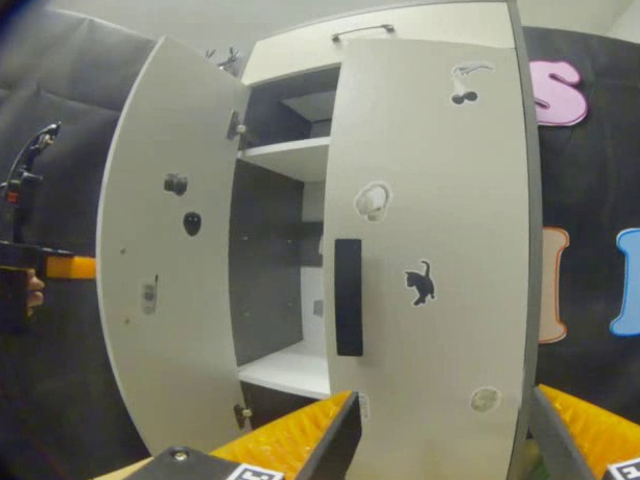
Where along the depth axis is the dark handle at column 347, row 296, counting from the camera in cm? 38.9cm
depth from camera for the shelves at column 286, row 154
(Unit: cm) 58.5cm
With the cat sticker at column 421, row 282 as zero, what's the depth of the cabinet at column 385, row 29 in cm? 9.1cm
Check whether the distance from the camera to the spot at column 310, row 30 exceeds 30cm. Yes or no? yes
